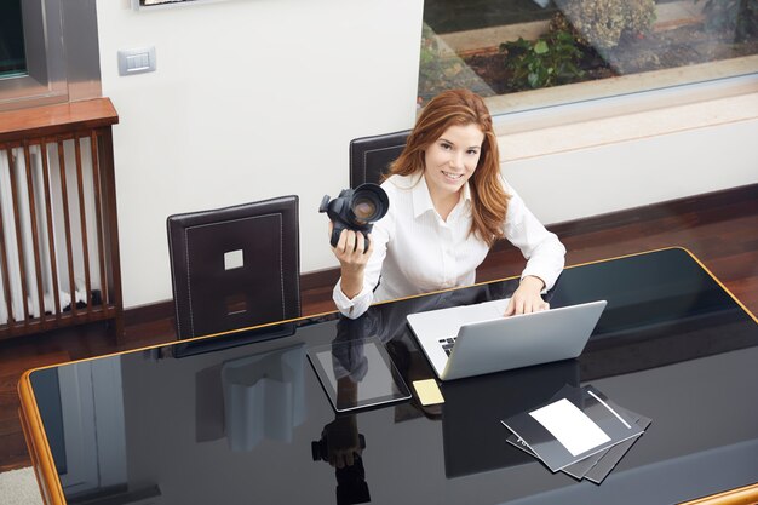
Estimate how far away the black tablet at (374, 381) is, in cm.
256.2
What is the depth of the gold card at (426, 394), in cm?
252.6
